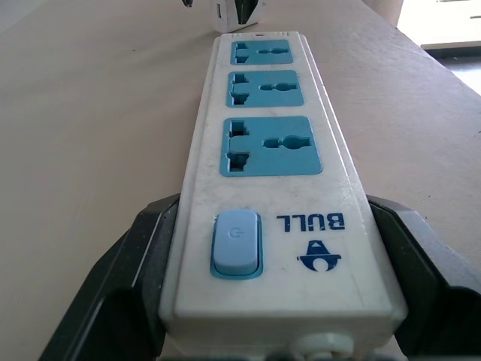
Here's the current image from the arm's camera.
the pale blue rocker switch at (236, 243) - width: 0.012 metres
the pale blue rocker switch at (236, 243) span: 0.018 metres
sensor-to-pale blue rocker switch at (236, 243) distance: 0.073 metres
